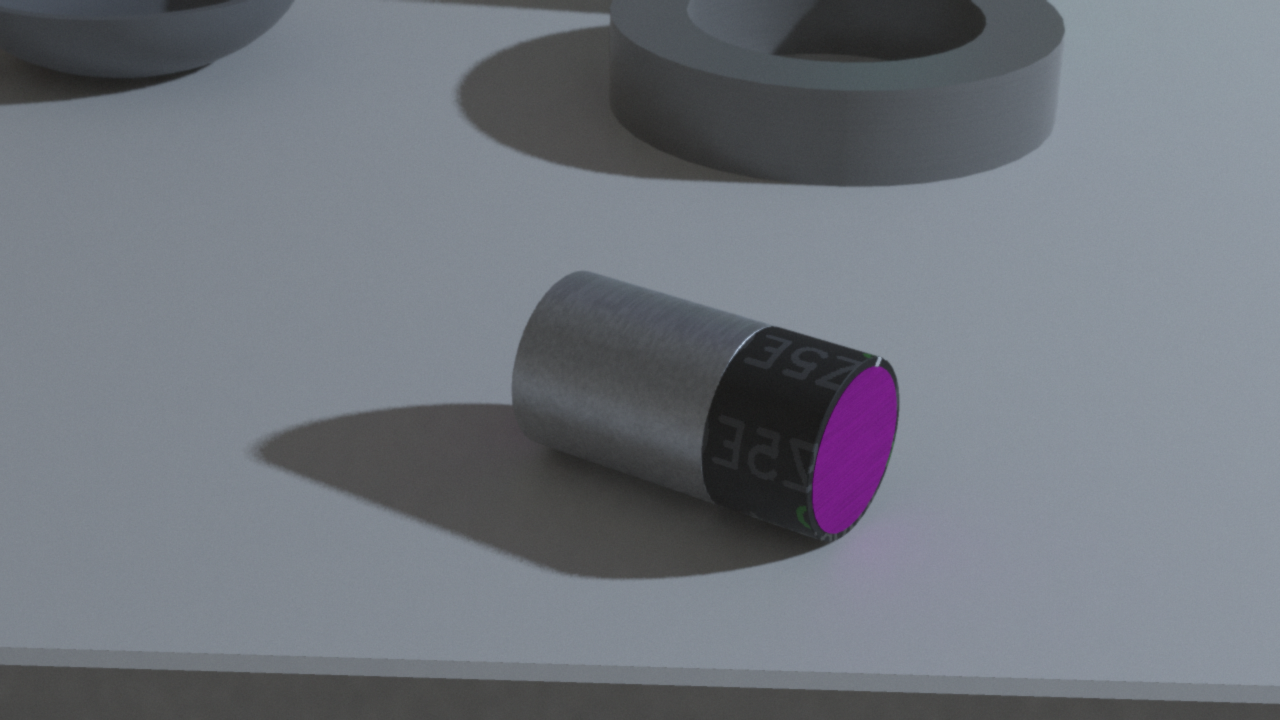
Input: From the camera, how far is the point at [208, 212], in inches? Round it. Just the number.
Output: 20
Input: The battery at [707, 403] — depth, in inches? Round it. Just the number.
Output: 15
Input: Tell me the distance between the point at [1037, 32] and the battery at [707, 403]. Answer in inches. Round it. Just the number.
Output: 9
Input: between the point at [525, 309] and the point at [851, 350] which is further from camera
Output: point at [525, 309]
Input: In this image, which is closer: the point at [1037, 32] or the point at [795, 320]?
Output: point at [795, 320]
